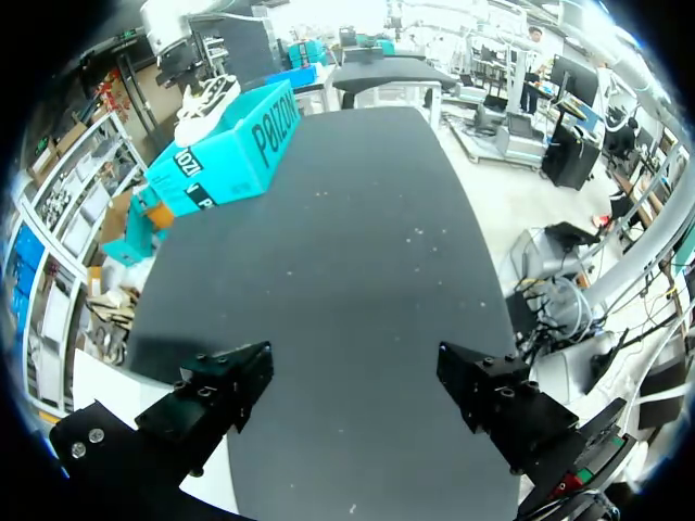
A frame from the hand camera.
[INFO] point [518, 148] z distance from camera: 135 cm.
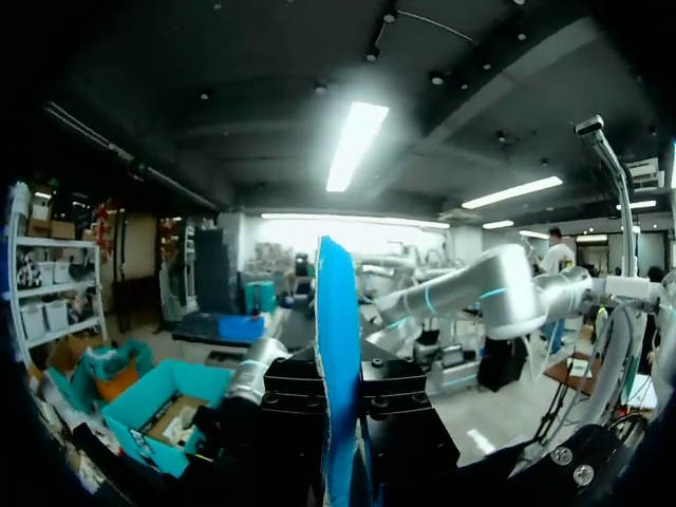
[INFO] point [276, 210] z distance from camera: 600 cm.
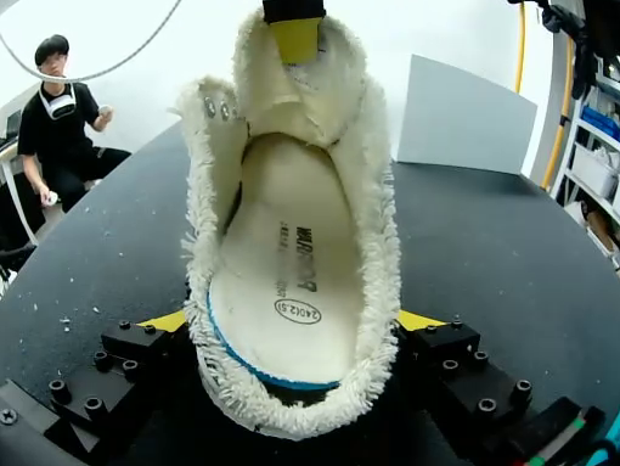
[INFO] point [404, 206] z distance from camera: 22 cm.
